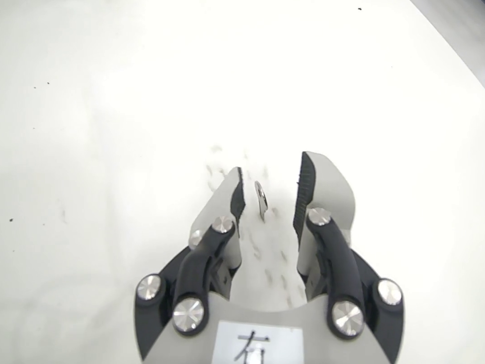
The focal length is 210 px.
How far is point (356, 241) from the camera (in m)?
0.15
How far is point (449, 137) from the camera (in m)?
0.19
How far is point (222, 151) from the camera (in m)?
0.16
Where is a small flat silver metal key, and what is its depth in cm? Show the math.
Position in the image: (261, 204)
Edges: (258, 182), (264, 213)
Size in the image = √((264 − 258)² + (213 − 182)²) = 32 px
Physical size ≈ 2.2 cm
Depth = focal length × physical size / size in the image = 210 × 2.2 / 32 = 14.4 cm
